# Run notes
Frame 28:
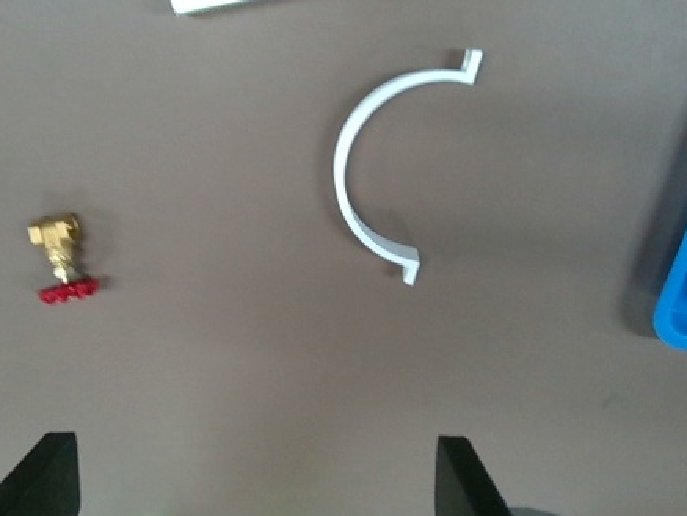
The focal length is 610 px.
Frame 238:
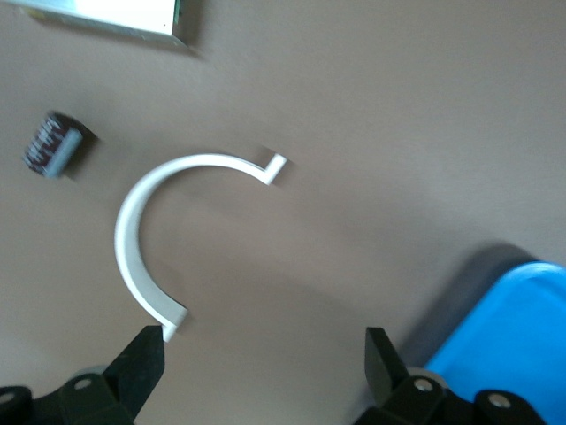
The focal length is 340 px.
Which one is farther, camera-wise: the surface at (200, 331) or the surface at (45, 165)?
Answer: the surface at (200, 331)
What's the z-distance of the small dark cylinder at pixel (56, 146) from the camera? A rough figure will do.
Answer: ~27 cm
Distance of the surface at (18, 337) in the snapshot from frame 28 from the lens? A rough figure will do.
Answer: ~56 cm
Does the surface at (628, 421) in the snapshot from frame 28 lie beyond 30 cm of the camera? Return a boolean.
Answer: true
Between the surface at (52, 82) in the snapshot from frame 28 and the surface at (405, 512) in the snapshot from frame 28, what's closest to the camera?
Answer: the surface at (52, 82) in the snapshot from frame 28
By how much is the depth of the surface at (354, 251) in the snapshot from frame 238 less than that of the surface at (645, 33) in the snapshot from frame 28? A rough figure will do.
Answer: 18 cm
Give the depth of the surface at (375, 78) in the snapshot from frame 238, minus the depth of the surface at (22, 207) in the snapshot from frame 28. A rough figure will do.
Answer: -24 cm
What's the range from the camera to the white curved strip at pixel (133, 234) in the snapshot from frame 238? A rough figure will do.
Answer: ~30 cm
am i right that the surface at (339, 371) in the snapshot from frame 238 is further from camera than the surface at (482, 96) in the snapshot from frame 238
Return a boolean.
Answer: true
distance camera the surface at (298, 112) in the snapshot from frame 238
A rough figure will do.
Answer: ~28 cm
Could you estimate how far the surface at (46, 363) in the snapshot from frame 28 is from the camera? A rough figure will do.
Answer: ~57 cm
